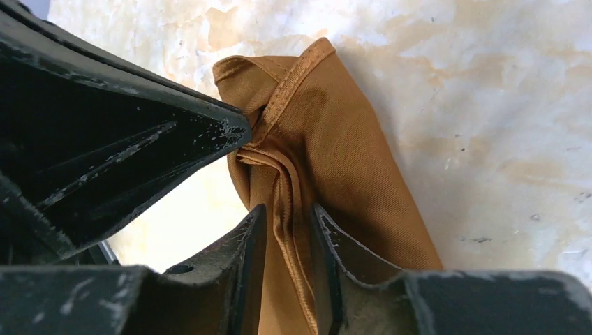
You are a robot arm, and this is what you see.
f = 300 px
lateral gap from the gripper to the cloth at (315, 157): Right: 1.3 centimeters.
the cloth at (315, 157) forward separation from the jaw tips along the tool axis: 1.2 centimeters.
